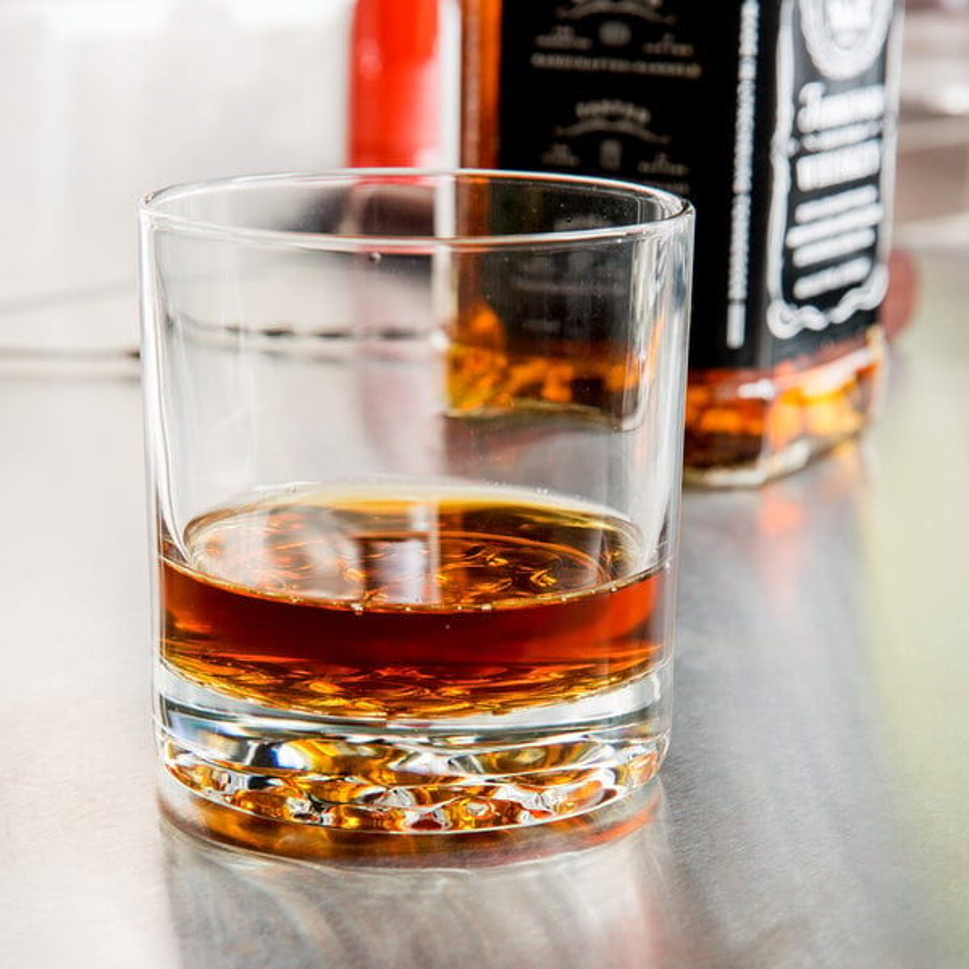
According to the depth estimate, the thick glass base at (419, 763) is 17.7 inches from the camera.
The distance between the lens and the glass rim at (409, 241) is 17.1 inches.
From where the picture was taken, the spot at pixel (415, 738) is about 17.6 inches away.
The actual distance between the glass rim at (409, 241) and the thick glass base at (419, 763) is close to 3.1 inches.
